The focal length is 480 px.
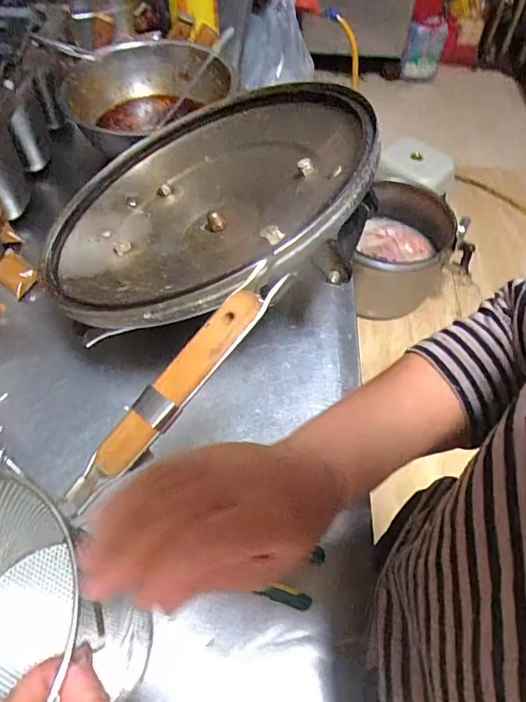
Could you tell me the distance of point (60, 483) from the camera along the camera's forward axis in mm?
505

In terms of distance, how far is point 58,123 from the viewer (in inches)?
29.41

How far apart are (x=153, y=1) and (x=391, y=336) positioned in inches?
40.88

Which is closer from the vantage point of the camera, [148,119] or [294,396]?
[294,396]

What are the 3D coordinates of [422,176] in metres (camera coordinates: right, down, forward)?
(0.552, -0.602, 1.664)

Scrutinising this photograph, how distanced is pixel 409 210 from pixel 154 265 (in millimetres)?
1236

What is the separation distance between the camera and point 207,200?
1.952 ft

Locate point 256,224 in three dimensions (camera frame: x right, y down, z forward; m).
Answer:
(-0.007, -0.139, 0.528)

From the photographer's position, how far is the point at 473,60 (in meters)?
2.358

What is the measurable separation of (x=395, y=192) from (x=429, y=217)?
5.32 inches

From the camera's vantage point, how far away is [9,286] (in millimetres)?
618

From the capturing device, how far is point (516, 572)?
0.686ft

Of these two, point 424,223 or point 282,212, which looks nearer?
point 282,212

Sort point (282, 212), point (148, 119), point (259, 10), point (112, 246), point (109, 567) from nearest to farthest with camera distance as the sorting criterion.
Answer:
point (109, 567) → point (282, 212) → point (112, 246) → point (148, 119) → point (259, 10)

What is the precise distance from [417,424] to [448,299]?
4.697 ft

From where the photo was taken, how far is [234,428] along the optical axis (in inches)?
20.54

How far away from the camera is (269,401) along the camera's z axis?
53.7cm

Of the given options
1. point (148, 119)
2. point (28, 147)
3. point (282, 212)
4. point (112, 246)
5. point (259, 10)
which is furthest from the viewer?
point (259, 10)

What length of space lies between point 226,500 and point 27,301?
50.6 centimetres

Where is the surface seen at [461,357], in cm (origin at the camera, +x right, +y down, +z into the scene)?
(13.6, 0.4, 33.0)

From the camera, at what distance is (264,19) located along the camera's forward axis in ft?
4.841

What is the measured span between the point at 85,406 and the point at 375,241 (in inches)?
51.18

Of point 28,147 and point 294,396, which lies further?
point 28,147
